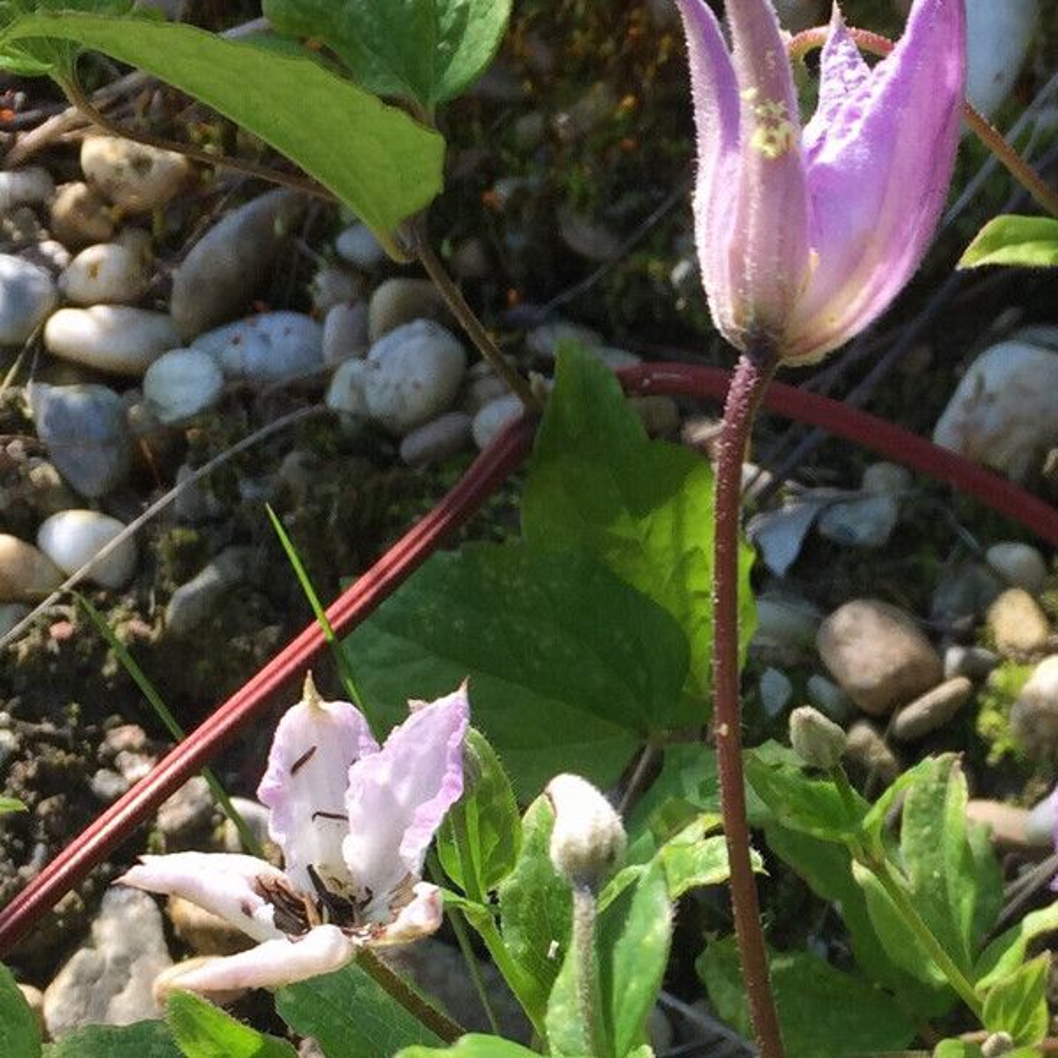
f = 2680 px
width of the white pebble at (87, 545) in scene: 1.3 cm.
width of the smooth river rock at (879, 655) in scene: 1.7 cm.
physical length of the white pebble at (87, 545): 2.0 cm.
viewer distance to the serrated leaf at (628, 508): 44.8 cm.
